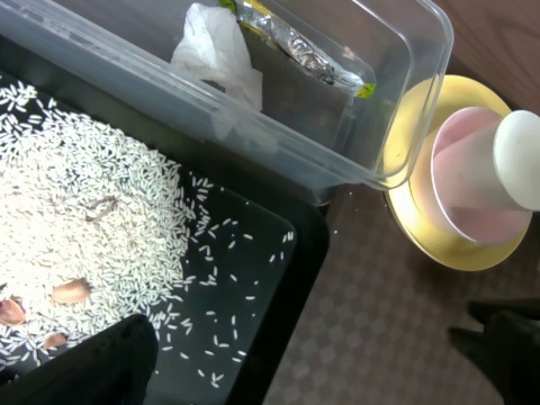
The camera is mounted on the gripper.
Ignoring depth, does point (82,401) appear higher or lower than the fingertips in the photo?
lower
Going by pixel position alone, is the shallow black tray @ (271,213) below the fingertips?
no
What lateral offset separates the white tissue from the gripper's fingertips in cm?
left by 7.4
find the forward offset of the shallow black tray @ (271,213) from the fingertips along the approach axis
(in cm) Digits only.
18.2
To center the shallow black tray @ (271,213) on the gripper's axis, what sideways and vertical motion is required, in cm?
left by 3.5, down by 6.0
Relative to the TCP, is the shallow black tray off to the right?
no
